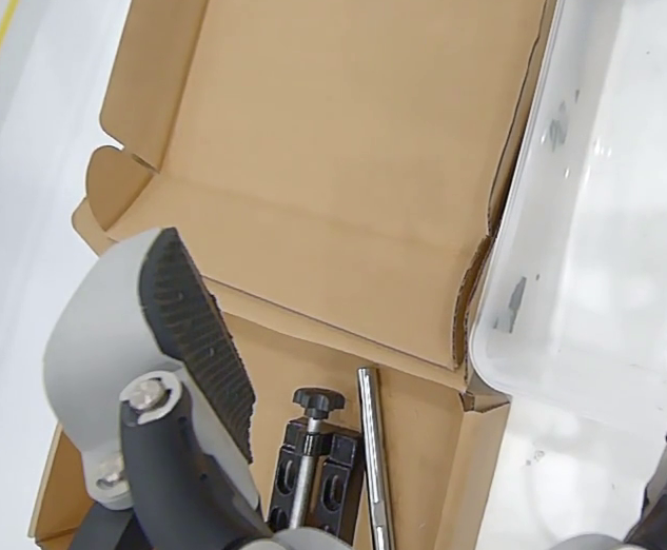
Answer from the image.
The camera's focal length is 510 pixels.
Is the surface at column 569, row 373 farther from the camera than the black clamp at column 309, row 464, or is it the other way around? The black clamp at column 309, row 464.
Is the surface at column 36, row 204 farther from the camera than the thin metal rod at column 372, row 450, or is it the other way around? The surface at column 36, row 204.
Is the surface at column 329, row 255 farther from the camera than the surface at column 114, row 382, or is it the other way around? The surface at column 329, row 255.
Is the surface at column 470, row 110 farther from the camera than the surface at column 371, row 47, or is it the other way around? The surface at column 371, row 47.
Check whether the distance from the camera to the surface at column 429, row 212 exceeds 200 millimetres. Yes.
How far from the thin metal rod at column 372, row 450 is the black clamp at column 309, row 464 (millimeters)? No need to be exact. 42 millimetres.
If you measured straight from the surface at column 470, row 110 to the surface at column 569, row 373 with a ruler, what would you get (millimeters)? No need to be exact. 166 millimetres.
